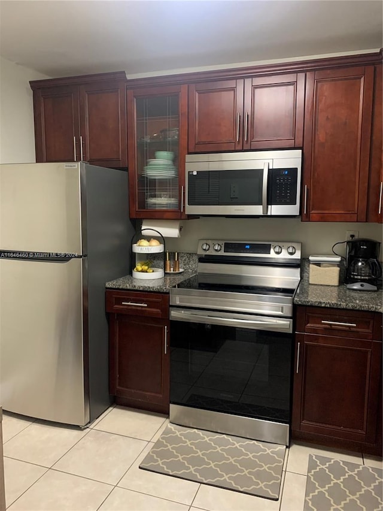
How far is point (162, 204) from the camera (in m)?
2.83
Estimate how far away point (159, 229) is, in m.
2.96
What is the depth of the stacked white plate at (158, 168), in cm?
280.1
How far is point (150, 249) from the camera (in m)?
2.82
